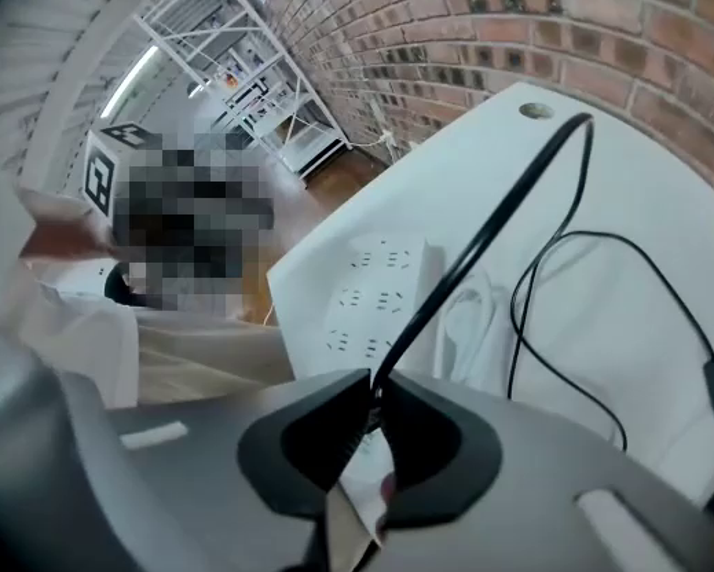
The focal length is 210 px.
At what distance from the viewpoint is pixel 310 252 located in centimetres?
29.8

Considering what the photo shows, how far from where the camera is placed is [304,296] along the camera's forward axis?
0.273 meters

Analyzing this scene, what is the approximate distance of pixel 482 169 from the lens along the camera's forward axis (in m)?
0.204

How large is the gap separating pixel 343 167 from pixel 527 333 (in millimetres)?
1896

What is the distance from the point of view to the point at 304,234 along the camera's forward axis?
1605 mm

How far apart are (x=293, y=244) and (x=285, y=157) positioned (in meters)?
1.089

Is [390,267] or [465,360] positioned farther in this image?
[390,267]

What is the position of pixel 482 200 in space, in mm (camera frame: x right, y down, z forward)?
(139, -95, 194)

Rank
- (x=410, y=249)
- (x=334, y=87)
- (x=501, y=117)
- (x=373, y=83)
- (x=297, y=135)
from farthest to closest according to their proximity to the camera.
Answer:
1. (x=297, y=135)
2. (x=334, y=87)
3. (x=373, y=83)
4. (x=501, y=117)
5. (x=410, y=249)

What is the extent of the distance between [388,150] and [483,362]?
128.2 centimetres

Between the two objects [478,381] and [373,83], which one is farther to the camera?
[373,83]

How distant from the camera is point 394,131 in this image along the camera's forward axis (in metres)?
0.835

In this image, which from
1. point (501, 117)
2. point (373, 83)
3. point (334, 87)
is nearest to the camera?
point (501, 117)

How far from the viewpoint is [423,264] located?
0.180 meters

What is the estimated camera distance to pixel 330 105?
4.165 feet

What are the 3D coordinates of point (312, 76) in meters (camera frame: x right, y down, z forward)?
(-0.354, -1.453, 1.037)

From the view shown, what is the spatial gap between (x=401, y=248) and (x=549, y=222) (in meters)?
0.157

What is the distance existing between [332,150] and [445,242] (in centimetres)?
194.1

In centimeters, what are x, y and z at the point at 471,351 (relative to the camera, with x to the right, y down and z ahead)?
(8.2, 4.9, 13.6)

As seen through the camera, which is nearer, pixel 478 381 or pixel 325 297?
pixel 478 381

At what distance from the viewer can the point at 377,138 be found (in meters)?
1.071

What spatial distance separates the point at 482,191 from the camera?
19.7cm

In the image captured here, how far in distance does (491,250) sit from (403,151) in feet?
3.323
